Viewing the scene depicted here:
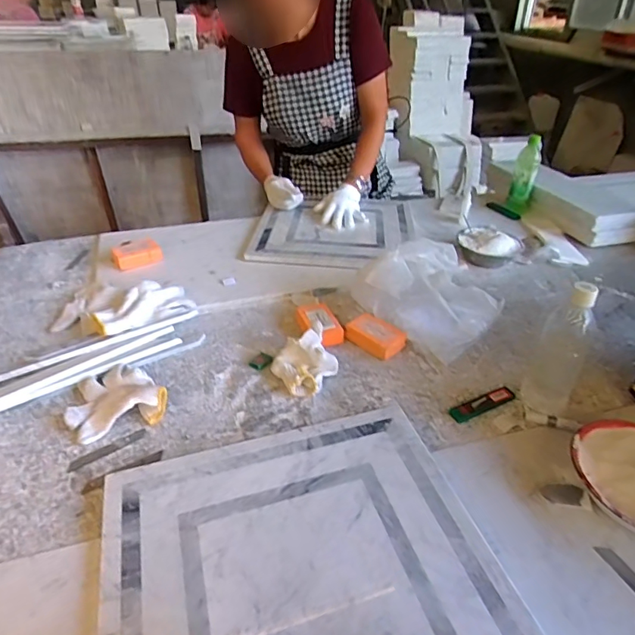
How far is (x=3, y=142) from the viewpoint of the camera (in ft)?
5.448

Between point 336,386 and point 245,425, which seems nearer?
point 245,425

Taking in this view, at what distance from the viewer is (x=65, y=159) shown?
1.727 metres

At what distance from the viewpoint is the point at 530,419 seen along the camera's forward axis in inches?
26.12

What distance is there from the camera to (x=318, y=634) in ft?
1.408

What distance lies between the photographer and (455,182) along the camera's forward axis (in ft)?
6.992

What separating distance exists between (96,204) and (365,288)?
150.9 centimetres

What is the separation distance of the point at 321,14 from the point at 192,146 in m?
0.861

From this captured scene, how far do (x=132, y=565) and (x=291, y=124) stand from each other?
1.104m

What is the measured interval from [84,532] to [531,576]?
19.25 inches

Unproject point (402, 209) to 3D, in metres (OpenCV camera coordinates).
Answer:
(0.229, -0.291, 1.245)

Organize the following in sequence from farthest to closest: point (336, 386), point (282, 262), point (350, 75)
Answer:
point (350, 75) → point (282, 262) → point (336, 386)

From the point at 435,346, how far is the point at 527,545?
0.346 metres

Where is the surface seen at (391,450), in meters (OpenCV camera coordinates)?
(0.097, 0.173, 0.601)

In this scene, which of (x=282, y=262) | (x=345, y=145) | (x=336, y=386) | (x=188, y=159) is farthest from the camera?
(x=188, y=159)

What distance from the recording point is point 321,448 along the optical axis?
0.604 m

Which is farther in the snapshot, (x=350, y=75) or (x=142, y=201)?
(x=142, y=201)

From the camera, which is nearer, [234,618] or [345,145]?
[234,618]

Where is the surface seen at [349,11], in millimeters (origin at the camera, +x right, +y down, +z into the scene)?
(78, -739, 1115)

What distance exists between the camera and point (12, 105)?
1.589m

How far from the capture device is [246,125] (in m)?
1.307

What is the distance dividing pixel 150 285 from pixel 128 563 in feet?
1.676

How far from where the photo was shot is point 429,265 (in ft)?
2.684
